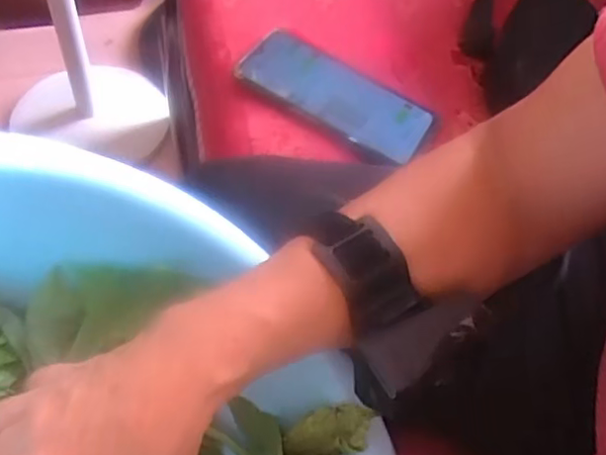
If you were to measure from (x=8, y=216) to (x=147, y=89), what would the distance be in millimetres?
804

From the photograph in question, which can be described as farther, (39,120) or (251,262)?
(39,120)

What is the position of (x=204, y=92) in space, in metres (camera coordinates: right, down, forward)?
(-0.086, -0.118, 0.536)

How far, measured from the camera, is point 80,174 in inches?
12.44

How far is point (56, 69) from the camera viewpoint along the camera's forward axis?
1.104m

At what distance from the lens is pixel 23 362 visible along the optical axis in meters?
0.358

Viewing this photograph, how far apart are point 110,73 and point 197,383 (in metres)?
0.910

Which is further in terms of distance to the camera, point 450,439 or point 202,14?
point 202,14

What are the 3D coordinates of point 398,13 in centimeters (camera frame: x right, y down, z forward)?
(9.6, -21.6, 62.4)

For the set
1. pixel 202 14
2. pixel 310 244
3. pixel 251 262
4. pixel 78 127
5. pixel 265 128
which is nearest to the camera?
pixel 310 244

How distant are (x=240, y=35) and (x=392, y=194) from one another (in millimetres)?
281

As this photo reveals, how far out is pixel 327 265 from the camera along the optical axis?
0.975 ft

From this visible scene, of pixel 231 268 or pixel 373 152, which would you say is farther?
pixel 373 152

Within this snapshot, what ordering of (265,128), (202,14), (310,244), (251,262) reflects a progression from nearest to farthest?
(310,244) → (251,262) → (265,128) → (202,14)

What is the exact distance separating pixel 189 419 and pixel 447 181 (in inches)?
6.86

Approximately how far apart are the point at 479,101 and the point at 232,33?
0.231 meters

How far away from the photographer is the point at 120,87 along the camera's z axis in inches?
41.67

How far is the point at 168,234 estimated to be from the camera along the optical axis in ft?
1.133

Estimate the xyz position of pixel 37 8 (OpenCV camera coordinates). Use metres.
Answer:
(-0.513, -0.422, 1.167)

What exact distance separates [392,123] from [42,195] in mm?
283

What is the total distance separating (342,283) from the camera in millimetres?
293

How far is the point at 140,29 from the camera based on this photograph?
1144 millimetres

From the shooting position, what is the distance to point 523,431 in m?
0.378
